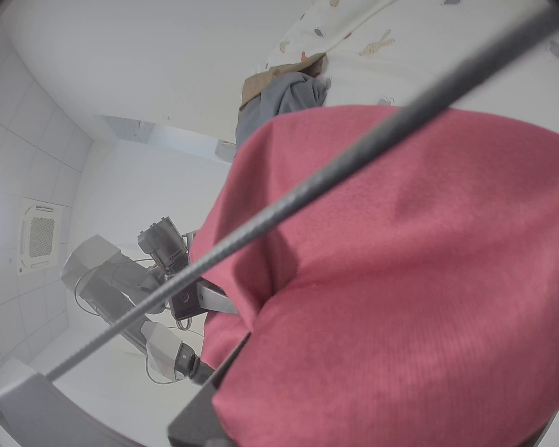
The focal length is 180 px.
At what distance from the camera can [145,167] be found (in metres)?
2.51

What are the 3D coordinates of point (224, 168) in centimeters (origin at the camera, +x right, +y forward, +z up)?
(-104.9, 327.7, 106.5)

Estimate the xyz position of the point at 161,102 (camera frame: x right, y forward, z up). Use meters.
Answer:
(-1.105, 1.308, 1.160)

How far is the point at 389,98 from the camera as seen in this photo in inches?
7.70

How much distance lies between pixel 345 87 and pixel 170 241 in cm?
41.5

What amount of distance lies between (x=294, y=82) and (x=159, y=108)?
1832 millimetres

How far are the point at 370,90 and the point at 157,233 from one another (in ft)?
1.26

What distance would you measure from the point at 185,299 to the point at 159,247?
0.305 ft

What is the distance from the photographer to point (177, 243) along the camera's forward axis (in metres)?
0.23

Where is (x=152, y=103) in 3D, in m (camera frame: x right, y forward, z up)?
(-1.225, 1.319, 1.189)

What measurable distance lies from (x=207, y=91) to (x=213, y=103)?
0.485 ft

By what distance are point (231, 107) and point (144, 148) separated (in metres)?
2.38

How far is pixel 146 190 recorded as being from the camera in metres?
2.43

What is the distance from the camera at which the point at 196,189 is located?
2881 mm

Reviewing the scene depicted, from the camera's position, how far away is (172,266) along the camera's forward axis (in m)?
0.23

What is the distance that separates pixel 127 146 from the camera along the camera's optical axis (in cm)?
244.8

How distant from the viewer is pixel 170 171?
2.74 meters

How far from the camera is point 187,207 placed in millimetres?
2677
